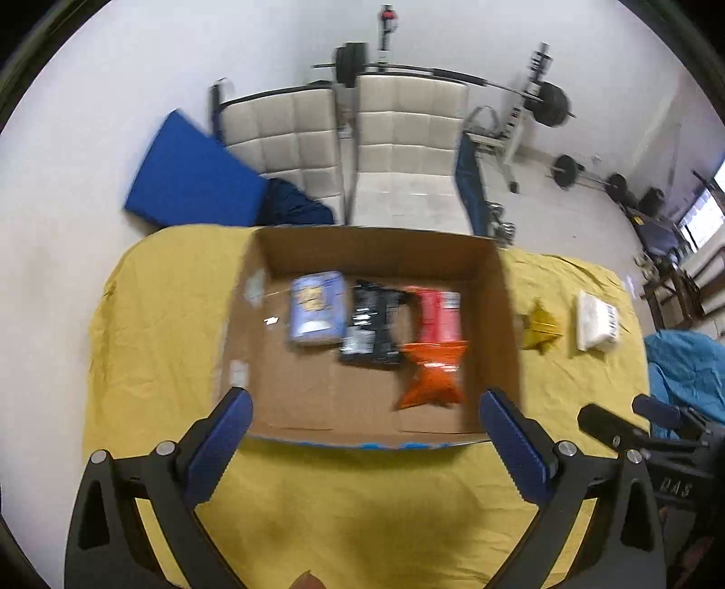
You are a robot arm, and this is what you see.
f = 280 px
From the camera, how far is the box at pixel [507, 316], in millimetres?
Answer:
318 millimetres.
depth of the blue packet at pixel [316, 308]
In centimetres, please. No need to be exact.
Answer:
38 centimetres.
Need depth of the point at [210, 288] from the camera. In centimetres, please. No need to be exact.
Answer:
43 centimetres.
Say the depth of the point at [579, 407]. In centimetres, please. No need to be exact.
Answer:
35 centimetres.
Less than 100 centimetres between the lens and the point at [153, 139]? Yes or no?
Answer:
Yes.
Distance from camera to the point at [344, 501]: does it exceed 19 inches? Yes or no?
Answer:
No.
